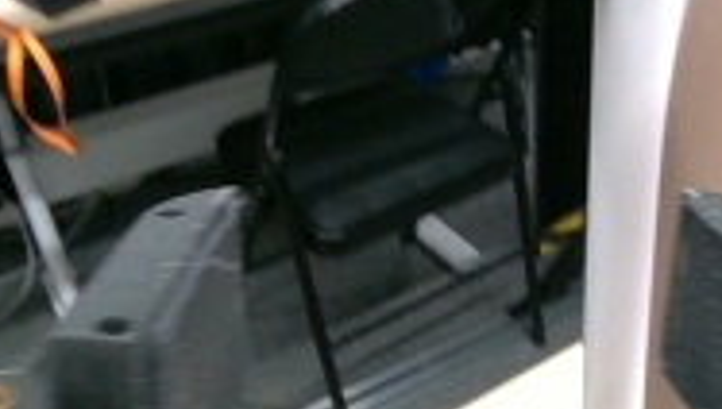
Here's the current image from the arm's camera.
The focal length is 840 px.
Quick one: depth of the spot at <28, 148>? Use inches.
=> 62.5 in
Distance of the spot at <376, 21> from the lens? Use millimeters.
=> 1130 mm
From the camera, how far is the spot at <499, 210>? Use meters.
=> 1.996 m
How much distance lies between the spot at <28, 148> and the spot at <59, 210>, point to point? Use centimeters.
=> 36.8 cm
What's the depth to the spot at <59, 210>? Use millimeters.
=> 1931 mm
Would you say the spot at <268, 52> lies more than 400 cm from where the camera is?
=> No
